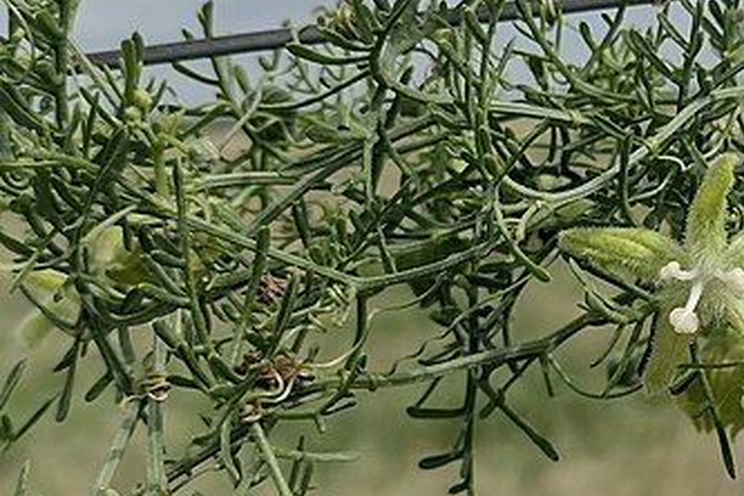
Is the green flower petal at x=622, y=249 less than 26cm from the camera?
Answer: no
Is the star-shaped green flower at x=722, y=302 less than 30cm from the camera?
Answer: no
Is the white stigma at x=698, y=291 less than 89cm from the camera?
Answer: yes
Is pixel x=273, y=365 less than 100cm from the camera?
Answer: yes
Is pixel x=718, y=296 less than 30cm from the camera?
Answer: no
Is pixel x=59, y=170 less than 20cm from the camera?
Answer: no
How far apart are pixel x=718, y=296 and the green flower petal at x=622, y=249 in real space, point to point, in centimeters? Answer in a sentence.
Answer: I get 2.0cm.
How far is the white stigma at x=698, y=291 away from the star-shaped green flower at x=722, y=302, in centimeters? Tell me briefly.
Answer: Just about 1.5cm.
